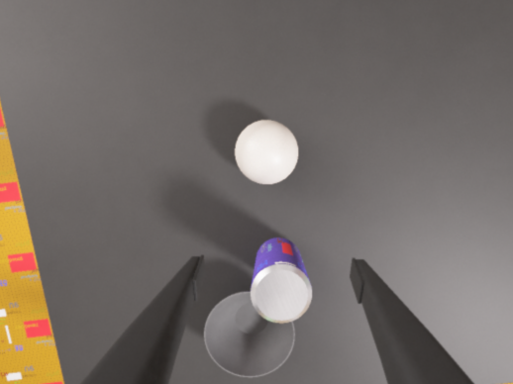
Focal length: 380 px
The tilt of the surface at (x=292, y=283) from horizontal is 0°.
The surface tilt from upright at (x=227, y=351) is 30°.
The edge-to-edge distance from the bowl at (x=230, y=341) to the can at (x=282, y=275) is 5 mm.
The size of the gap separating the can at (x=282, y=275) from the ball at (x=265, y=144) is 65 mm.
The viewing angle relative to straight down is 4°.
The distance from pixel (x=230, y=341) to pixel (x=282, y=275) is 171 mm.
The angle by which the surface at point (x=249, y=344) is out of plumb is 39°.
